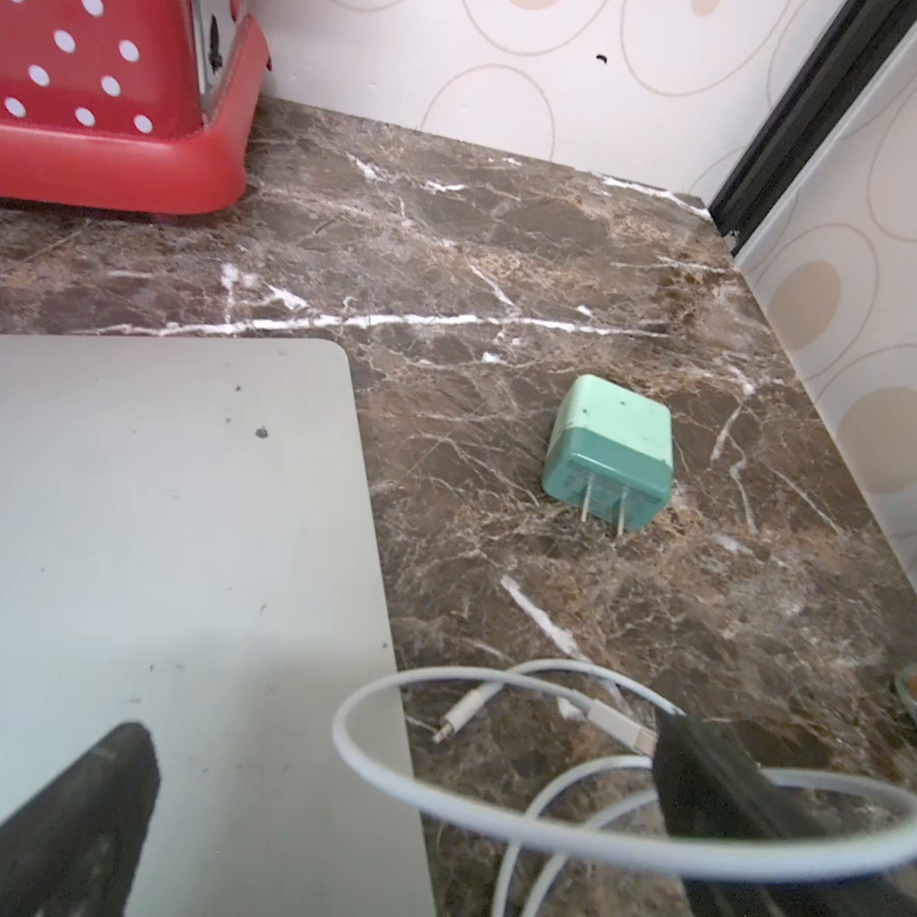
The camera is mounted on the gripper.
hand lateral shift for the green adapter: 72 millimetres right
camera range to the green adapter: 185 millimetres
